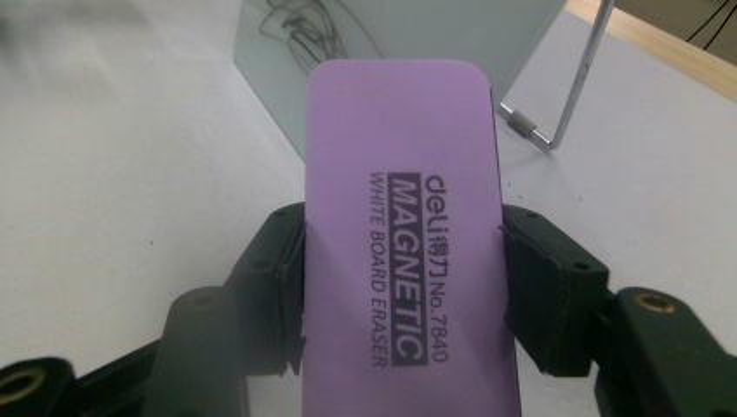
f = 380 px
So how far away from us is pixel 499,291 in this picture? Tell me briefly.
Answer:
Approximately 0.08 m.
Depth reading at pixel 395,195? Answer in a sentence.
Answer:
The camera is 0.09 m from pixel 395,195.
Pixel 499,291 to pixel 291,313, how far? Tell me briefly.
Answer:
Looks like 0.05 m.
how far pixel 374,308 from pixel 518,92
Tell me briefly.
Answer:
roughly 0.25 m
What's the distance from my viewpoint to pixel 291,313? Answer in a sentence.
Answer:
The depth is 0.07 m.
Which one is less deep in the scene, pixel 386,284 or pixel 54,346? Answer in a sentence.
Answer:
I'd say pixel 386,284.
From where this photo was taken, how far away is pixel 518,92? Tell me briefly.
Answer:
About 0.28 m from the camera.
